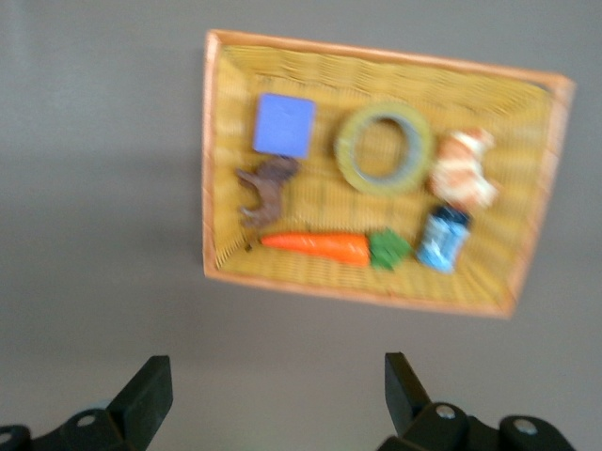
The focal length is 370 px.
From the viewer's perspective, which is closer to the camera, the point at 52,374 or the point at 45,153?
the point at 45,153

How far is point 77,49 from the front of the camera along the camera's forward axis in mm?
445

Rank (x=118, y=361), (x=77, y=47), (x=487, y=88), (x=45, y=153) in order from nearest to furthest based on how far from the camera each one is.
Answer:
(x=487, y=88) < (x=77, y=47) < (x=45, y=153) < (x=118, y=361)

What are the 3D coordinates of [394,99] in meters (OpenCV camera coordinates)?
(0.113, -0.159, 0.450)

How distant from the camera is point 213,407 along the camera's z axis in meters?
0.574

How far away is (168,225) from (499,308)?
17.72 inches

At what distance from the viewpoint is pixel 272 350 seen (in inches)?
21.47

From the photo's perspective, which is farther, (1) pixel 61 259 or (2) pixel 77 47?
(1) pixel 61 259

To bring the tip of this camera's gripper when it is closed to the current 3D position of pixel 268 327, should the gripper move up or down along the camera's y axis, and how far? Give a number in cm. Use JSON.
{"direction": "down", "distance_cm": 8.8}

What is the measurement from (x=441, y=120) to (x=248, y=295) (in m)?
0.349

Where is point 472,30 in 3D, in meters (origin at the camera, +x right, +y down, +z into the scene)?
(0.202, -0.234, 0.429)

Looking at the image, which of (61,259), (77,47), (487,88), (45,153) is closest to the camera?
(487,88)

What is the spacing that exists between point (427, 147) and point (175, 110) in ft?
1.044

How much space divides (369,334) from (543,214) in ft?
0.948

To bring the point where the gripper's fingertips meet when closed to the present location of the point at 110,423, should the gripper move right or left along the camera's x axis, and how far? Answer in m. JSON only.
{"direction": "left", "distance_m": 0.044}

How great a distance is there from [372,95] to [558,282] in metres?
0.370

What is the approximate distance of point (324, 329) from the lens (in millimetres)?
534

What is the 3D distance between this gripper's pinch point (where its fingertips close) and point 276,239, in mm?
324

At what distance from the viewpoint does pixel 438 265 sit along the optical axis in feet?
1.511

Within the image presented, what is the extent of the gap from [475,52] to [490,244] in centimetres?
24.2

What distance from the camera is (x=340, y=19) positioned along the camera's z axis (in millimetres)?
430

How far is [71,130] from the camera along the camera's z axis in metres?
0.470

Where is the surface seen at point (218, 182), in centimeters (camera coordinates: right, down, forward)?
(-10.0, -5.3, 43.2)

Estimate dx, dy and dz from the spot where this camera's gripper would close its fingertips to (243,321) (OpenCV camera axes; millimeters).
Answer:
(-77, 80, 370)

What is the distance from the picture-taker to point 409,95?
438 millimetres

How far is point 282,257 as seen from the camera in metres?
0.482

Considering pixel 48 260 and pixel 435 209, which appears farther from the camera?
pixel 48 260
